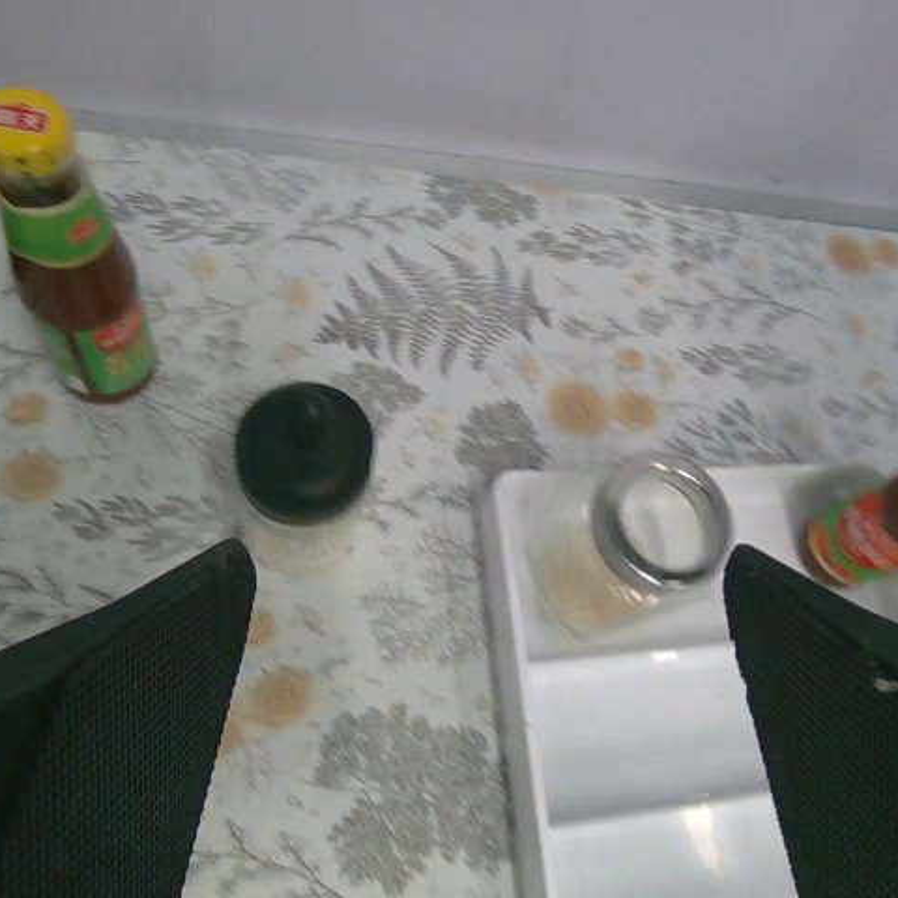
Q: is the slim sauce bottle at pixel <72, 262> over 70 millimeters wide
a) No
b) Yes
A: a
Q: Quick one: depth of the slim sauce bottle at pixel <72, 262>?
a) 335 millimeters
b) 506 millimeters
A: a
